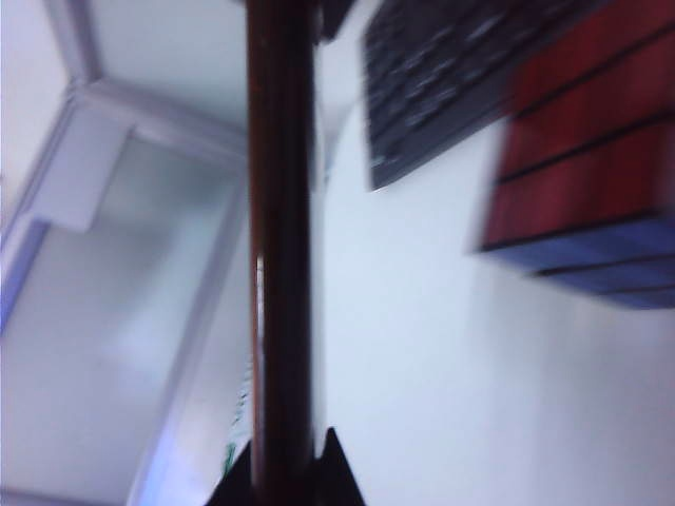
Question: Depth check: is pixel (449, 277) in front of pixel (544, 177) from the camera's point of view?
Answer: no

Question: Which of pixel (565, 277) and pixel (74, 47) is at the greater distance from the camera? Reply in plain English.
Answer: It would be pixel (74, 47).

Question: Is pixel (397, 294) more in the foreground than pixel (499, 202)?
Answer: no

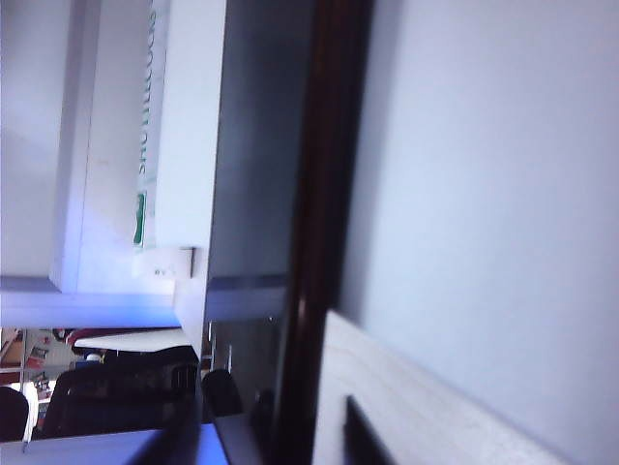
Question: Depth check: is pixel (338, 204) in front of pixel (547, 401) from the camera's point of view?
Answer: no

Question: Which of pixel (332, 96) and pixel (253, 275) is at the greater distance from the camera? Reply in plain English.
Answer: It would be pixel (253, 275).

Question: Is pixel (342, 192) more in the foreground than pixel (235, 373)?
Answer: yes

